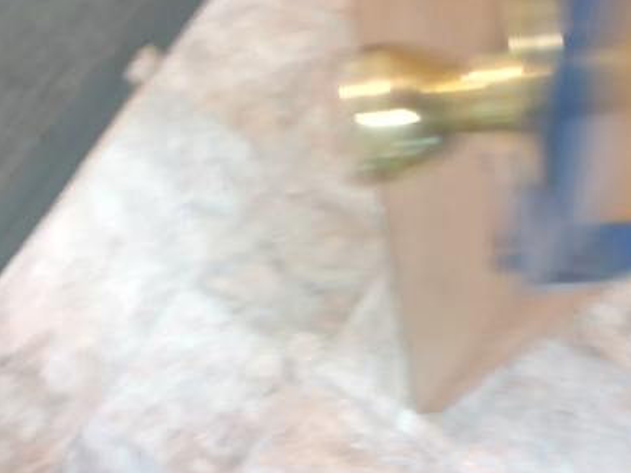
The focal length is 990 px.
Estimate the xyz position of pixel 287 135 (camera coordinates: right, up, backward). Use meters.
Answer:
(-0.037, 0.134, -1.313)

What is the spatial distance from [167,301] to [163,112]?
10.21 inches

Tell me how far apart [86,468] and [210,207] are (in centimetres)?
36.9

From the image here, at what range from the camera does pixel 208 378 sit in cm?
123.7

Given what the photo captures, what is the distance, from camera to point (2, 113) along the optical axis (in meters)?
1.34

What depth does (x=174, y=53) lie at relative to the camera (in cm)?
133.3

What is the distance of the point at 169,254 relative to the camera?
1278 mm

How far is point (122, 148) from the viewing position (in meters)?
1.32

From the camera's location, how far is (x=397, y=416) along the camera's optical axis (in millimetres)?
1225

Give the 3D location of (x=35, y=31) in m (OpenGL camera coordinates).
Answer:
(-0.384, 0.281, -1.361)

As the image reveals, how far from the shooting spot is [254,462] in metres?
1.21

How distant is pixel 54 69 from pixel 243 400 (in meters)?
0.52

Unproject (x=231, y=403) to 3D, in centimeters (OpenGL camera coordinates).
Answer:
(-10.4, -21.0, -123.0)

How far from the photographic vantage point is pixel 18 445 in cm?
122.3

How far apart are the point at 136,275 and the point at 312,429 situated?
11.81 inches

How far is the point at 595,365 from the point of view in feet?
4.08

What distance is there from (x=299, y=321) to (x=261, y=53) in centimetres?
36.9

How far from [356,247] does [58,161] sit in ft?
1.37
